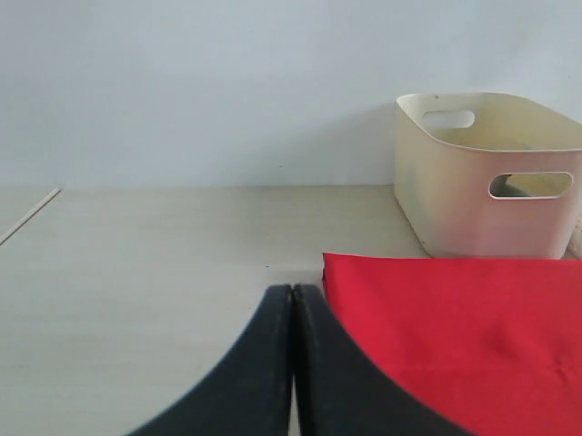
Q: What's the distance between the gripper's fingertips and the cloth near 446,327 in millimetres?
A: 322 mm
